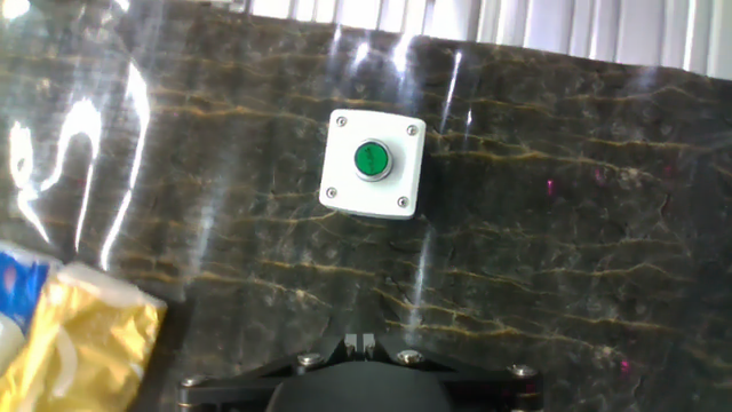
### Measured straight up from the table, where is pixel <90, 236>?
0.0 cm

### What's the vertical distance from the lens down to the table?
43.4 cm

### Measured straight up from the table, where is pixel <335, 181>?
7.2 cm

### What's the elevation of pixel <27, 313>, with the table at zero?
2.6 cm

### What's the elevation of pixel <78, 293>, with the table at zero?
4.6 cm

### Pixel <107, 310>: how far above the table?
3.7 cm

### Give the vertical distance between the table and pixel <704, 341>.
0.0 cm

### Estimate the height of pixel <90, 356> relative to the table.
3.8 cm

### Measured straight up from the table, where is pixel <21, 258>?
3.0 cm

